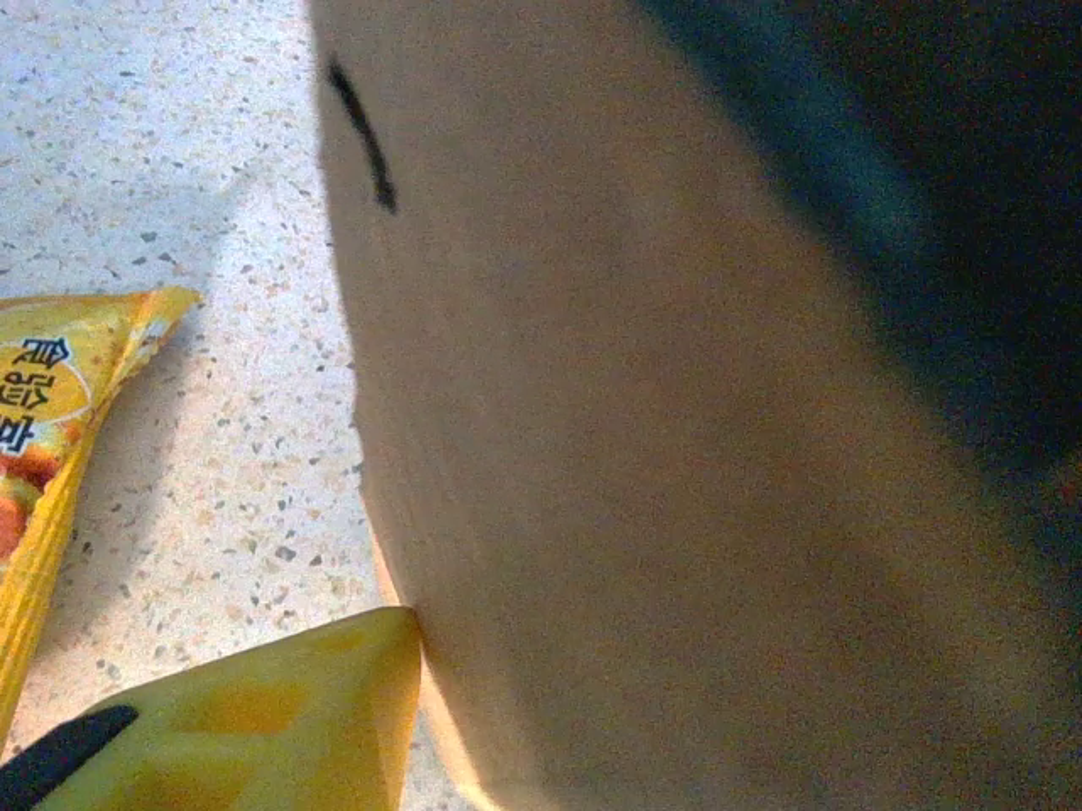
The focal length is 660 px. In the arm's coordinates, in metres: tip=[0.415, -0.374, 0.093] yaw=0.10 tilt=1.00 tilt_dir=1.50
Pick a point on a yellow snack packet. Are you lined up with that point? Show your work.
Yellow snack packet: at (70, 347)
Going straight down, the gripper lands at: (471, 694)
Error right in the image ≈ -0.103 m
Error up in the image ≈ 0.070 m
Image right, in the arm's axes = (cos(yaw), sin(yaw)) = (cos(0.10), sin(0.10)) = (0.995, 0.100)
Image up, in the arm's axes = (-sin(yaw), cos(yaw)) = (-0.100, 0.995)
Move = error right * image right + error up * image up = -0.103 * (0.995, 0.100) + 0.070 * (-0.100, 0.995) = (-0.109, 0.059) m
Goal = tip + move = (0.415, -0.374) + (-0.109, 0.059) = (0.306, -0.315) m
Distance to move = sqrt((-0.109)^2 + 0.059^2) = 0.124 m
Lined up (within 0.02 m)? 0.124 >= 0.02, so no
